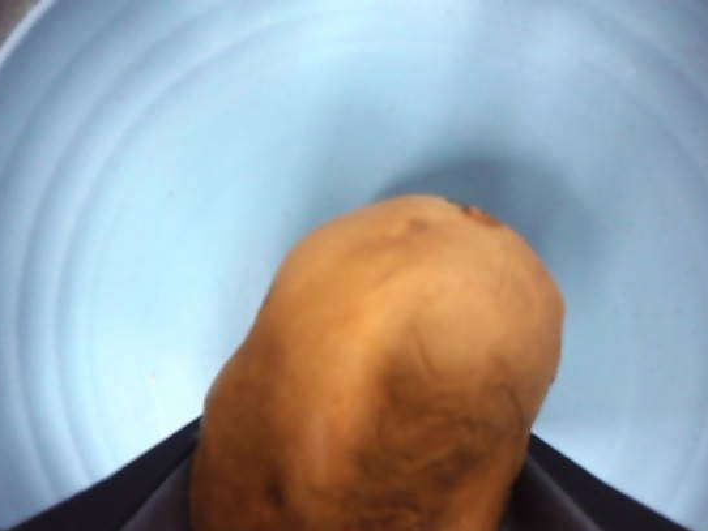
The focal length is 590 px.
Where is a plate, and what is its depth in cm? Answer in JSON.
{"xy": [82, 261], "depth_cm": 13.8}
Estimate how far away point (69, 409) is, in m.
0.147
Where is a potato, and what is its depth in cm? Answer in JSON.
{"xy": [383, 405], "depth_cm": 7.9}
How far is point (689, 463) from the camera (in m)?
0.134
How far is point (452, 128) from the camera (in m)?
0.126
